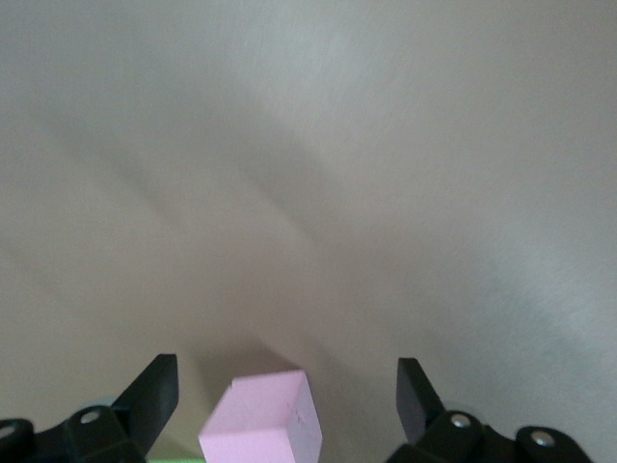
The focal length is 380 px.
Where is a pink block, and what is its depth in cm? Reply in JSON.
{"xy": [264, 422], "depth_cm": 23.8}
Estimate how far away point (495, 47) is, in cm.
22.5
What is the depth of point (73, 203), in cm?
29.2
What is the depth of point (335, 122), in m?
0.25
